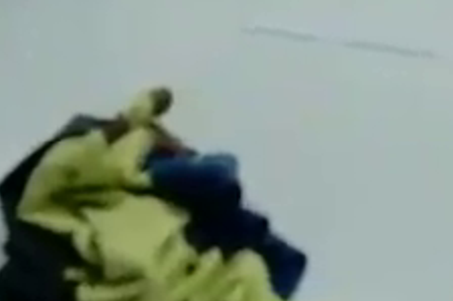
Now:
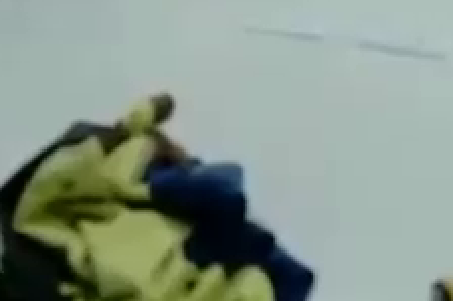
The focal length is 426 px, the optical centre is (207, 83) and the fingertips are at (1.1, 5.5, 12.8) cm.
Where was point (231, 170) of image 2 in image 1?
[226, 160]
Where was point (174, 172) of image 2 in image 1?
[175, 162]
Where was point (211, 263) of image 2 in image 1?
[209, 247]
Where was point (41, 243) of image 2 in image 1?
[47, 230]
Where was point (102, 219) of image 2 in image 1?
[106, 206]
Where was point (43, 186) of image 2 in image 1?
[47, 176]
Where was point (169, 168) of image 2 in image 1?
[169, 158]
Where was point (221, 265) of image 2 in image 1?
[218, 249]
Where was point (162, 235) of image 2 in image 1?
[164, 220]
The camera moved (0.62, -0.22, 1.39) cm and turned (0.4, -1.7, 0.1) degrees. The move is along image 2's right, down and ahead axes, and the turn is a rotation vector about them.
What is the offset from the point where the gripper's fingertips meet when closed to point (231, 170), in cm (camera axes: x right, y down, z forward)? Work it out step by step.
Match in image 1: (226, 160)
Lens distortion: small
Corrected for the turn = (226, 160) rotated by (-0.4, 1.7, -0.1) degrees = (239, 163)
Parallax in x = 239 - 231 = 8 px, too small to triangulate
Depth ≈ 25.6 cm
Right of the camera ≈ 1.5 cm
Down from the camera ≈ 5.4 cm
From the fingertips = (right, down, depth) - fingertips = (1.5, 5.4, 25.6) - (1.1, 5.5, 12.8) = (0.4, -0.1, 12.8) cm
Between the fingers? no
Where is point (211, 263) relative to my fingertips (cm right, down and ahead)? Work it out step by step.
Match in image 1: (209, 247)
Lens distortion: too large to triangulate
Depth ≈ 21.4 cm
Right of the camera ≈ 0.2 cm
Down from the camera ≈ 9.7 cm
From the fingertips = (right, down, depth) - fingertips = (0.2, 9.7, 21.4) - (1.1, 5.5, 12.8) = (-0.9, 4.2, 8.6) cm
Between the fingers? no
